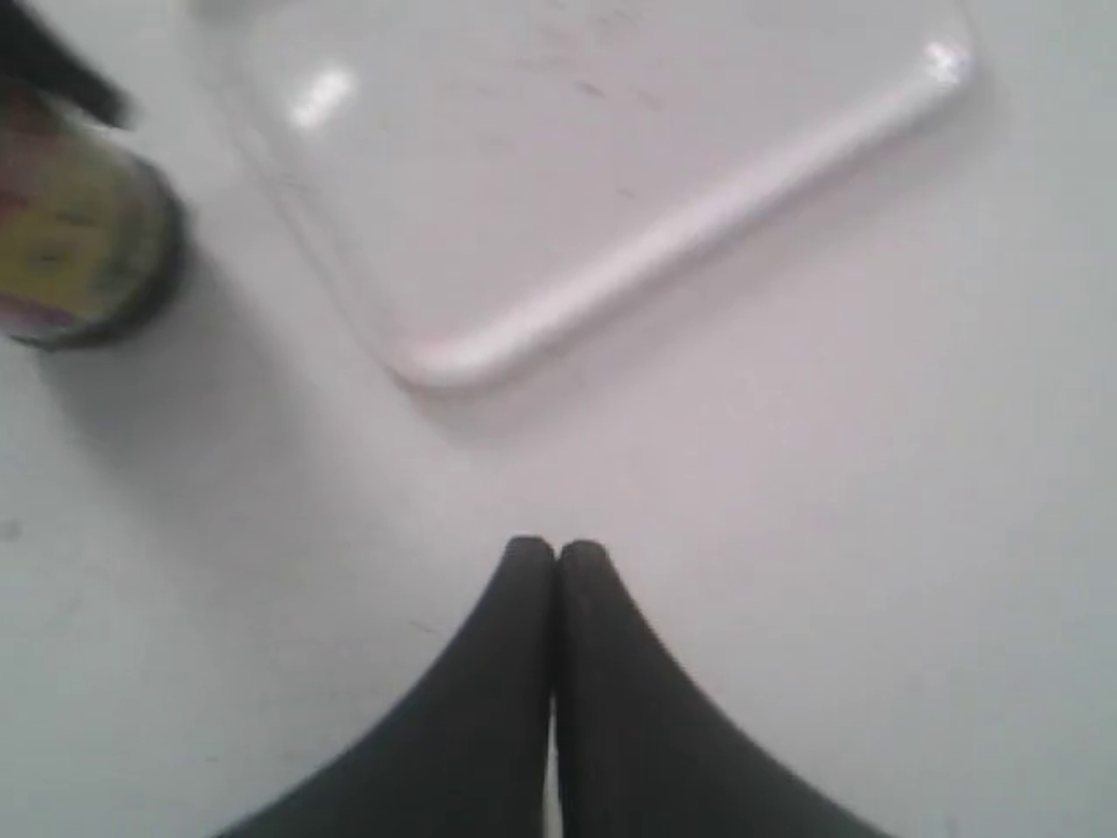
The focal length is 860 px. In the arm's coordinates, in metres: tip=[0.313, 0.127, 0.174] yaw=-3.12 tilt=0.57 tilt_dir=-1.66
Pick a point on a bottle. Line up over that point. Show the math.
Bottle: pixel (91, 217)
Going straight down, the gripper lands at: (506, 587)
Offset right in the picture ~ -0.117 m
Offset up in the picture ~ 0.097 m
Picture right, in the arm's axes = (cos(yaw), sin(yaw)) = (cos(-3.12), sin(-3.12)) = (-1.000, -0.022)
Picture up, in the arm's axes = (-sin(yaw), cos(yaw)) = (0.022, -1.000)
Move = offset right * picture right + offset up * picture up = -0.117 * (-1.000, -0.022) + 0.097 * (0.022, -1.000) = (0.119, -0.094) m
Goal = tip + move = (0.313, 0.127) + (0.119, -0.094) = (0.432, 0.033) m
Distance to move = sqrt(0.119**2 + (-0.094)**2) = 0.152 m
Lined up before moving (within 0.02 m)? 0.152 >= 0.02, so no
